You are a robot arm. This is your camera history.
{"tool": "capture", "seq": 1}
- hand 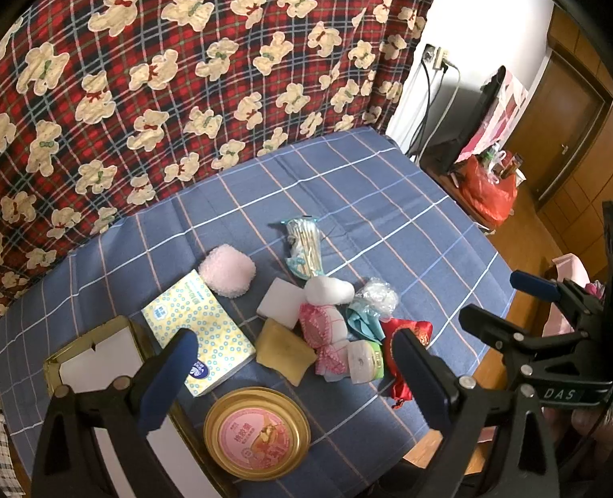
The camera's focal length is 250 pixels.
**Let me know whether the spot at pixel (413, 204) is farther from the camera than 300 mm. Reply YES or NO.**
YES

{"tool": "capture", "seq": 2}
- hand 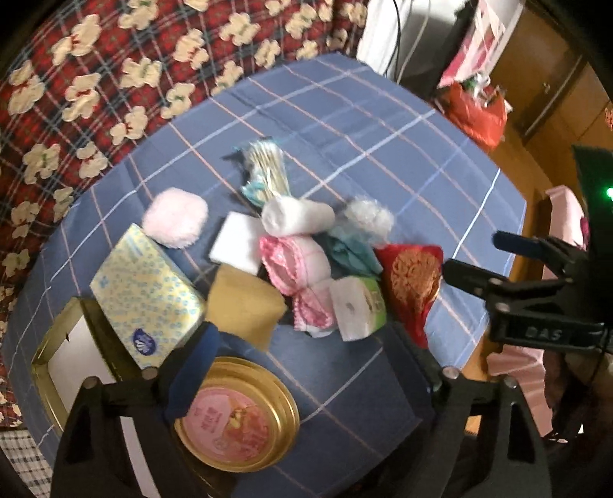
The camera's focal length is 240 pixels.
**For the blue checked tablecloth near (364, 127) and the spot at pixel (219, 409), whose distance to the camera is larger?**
The blue checked tablecloth near (364, 127)

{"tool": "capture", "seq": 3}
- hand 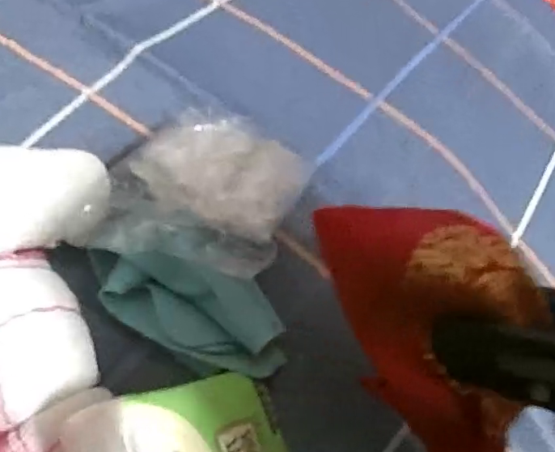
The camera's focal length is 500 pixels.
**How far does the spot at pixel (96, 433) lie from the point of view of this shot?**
91 mm

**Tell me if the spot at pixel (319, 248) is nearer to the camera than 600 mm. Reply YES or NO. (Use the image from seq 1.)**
YES

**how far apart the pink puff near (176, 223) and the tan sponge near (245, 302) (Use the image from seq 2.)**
131 mm

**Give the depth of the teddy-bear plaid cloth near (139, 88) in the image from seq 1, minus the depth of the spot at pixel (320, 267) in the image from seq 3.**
30 mm

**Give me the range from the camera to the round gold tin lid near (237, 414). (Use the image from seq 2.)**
155 mm

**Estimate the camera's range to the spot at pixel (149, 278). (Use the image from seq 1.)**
324 mm

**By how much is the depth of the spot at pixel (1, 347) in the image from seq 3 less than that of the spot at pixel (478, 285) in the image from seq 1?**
291 mm

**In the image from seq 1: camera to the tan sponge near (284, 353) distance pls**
233 mm

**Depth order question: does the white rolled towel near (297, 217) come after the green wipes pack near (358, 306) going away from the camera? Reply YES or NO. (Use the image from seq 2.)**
YES

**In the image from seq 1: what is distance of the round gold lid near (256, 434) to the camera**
199 mm

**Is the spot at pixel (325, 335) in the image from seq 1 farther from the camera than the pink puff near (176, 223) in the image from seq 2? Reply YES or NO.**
YES

